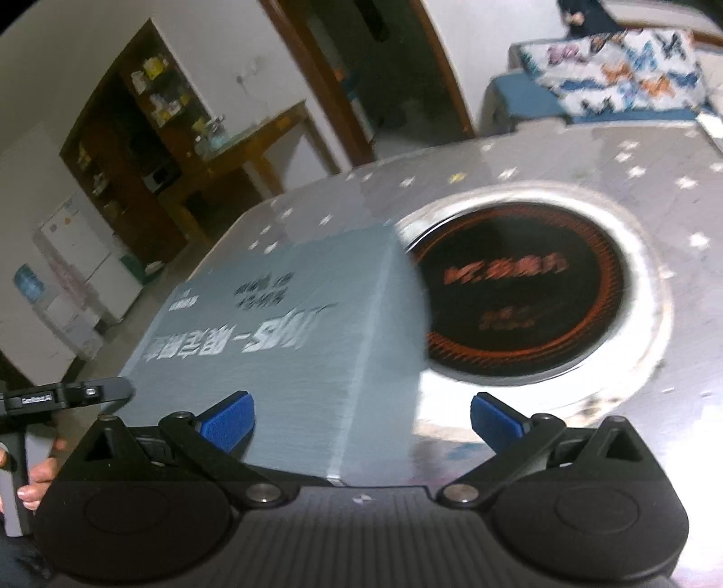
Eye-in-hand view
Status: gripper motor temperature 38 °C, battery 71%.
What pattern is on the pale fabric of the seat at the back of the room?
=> Colourful butterflies
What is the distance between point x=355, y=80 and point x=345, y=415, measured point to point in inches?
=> About 147.8 inches
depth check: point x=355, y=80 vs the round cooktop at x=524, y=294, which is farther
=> Point x=355, y=80
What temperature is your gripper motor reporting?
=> My gripper motor is reporting 38 °C.
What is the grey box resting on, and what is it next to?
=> The grey box is on the table, next to the round black panel.
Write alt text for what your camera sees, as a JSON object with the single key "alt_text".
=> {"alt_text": "A gripper with blue-tipped fingers in front of a grey box on a table, with a round black panel set into the tabletop and a room behind."}
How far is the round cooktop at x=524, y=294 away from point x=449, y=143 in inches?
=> About 98.5 inches
